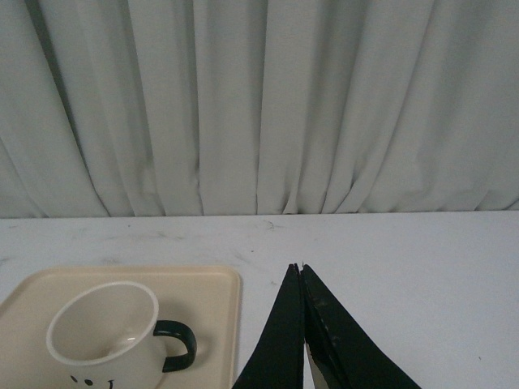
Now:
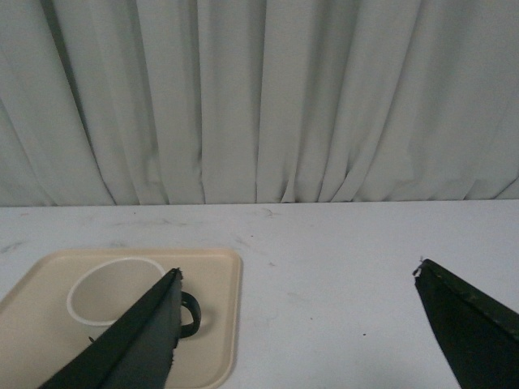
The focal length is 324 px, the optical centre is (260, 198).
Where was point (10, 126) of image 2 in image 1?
out of view
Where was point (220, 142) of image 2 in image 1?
[218, 151]
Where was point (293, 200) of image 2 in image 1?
[296, 211]
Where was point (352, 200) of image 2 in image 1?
[357, 211]
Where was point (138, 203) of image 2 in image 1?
[132, 214]
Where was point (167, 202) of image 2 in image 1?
[163, 213]
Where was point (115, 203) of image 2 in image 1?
[109, 215]
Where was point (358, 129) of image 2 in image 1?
[365, 137]
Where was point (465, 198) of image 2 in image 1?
[476, 209]
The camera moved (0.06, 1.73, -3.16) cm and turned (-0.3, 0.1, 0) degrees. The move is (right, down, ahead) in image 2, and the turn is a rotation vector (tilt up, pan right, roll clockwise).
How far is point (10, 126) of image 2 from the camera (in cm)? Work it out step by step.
Same point in image 1: out of view, so can't triangulate
Estimated depth: about 52.9 cm
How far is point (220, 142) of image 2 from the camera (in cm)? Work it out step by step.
Same point in image 1: (218, 151)
Lens distortion: small
Without the rotation = (218, 151) rotated by (0.3, -0.1, 0) degrees = (217, 149)
Disparity in y = 149 - 142 = 7 px, too small to triangulate
Estimated depth: about 54.9 cm
